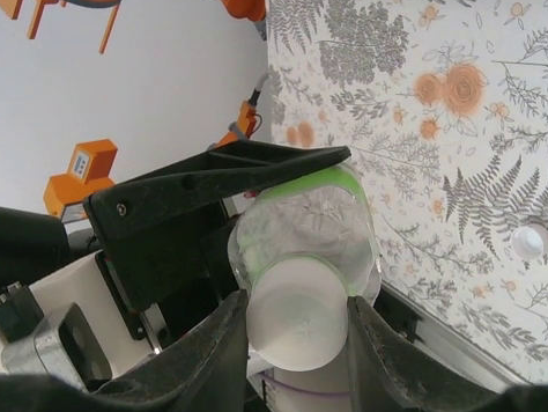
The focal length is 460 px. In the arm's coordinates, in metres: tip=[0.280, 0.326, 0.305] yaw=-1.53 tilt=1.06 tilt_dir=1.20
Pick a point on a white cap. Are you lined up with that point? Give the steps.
White cap: pixel (297, 313)
Going straight down, the gripper lands at: (298, 299)
Error right in the image ≈ 0.009 m
Error up in the image ≈ 0.003 m
Image right, in the arm's axes = (cos(yaw), sin(yaw)) = (cos(-1.53), sin(-1.53)) = (0.041, -0.999)
Image up, in the arm's axes = (-sin(yaw), cos(yaw)) = (0.999, 0.041)
Move = error right · image right + error up · image up = 0.009 · (0.041, -0.999) + 0.003 · (0.999, 0.041) = (0.003, -0.009) m
Target = tip + move = (0.280, 0.326) + (0.003, -0.009) = (0.283, 0.317) m
Distance to move = √(0.003² + (-0.009)²) = 0.009 m
Lined up (within 0.02 m)? 0.009 < 0.02, so yes
